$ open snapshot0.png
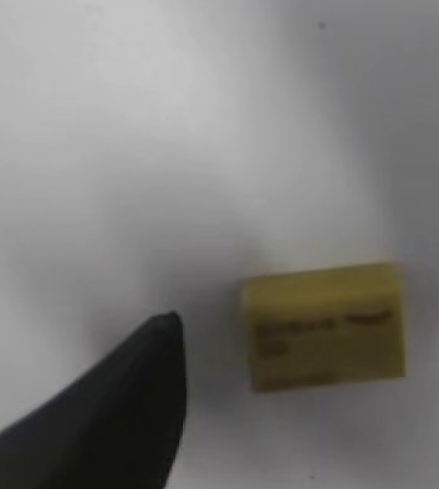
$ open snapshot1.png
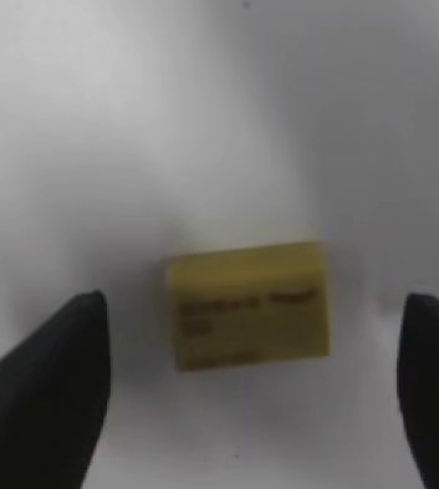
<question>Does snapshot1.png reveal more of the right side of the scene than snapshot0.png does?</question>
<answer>yes</answer>
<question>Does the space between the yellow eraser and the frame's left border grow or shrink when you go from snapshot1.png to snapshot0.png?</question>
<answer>grow</answer>
